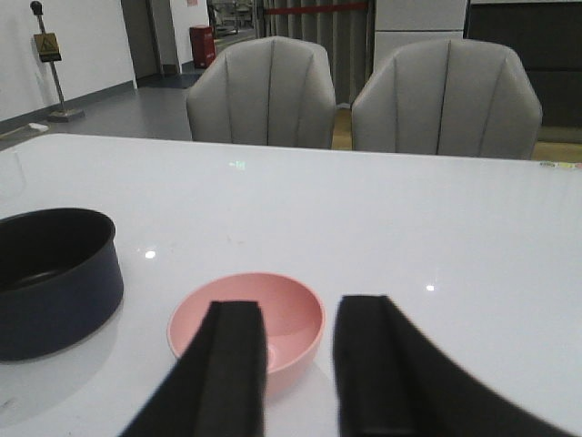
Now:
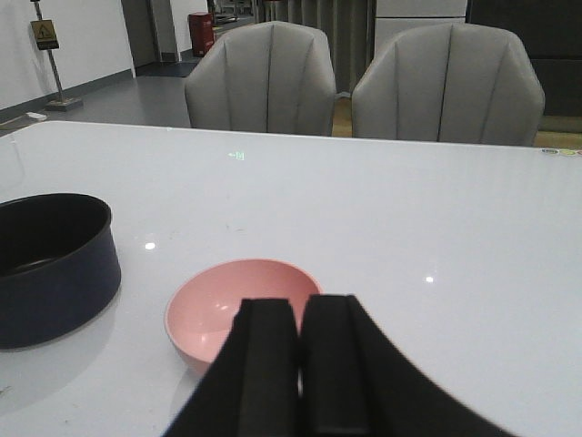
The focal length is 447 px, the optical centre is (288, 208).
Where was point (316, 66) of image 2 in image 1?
[317, 80]
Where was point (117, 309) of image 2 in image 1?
[119, 322]
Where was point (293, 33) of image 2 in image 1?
[293, 48]
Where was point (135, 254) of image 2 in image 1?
[136, 265]
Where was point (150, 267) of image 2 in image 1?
[152, 280]
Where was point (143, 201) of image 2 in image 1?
[145, 214]
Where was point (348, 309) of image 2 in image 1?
on the gripper
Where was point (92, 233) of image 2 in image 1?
[95, 247]
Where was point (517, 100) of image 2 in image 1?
[515, 114]
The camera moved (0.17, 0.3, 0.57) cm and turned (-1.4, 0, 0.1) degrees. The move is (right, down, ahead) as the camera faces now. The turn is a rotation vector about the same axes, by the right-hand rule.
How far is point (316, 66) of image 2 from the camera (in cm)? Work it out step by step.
Same point in image 1: (317, 80)
Lens distortion: small
Without the rotation = (317, 80) rotated by (1.4, 0, -0.1) degrees = (317, 68)
Parallax in y = 68 - 66 = 2 px, too small to triangulate
Depth ≈ 130.1 cm
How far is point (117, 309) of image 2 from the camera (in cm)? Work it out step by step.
Same point in image 1: (119, 322)
Lens distortion: small
Without the rotation = (119, 322) rotated by (1.4, 0, -0.1) degrees = (120, 311)
Parallax in x = 120 - 117 = 3 px, too small to triangulate
Depth ≈ 46.5 cm
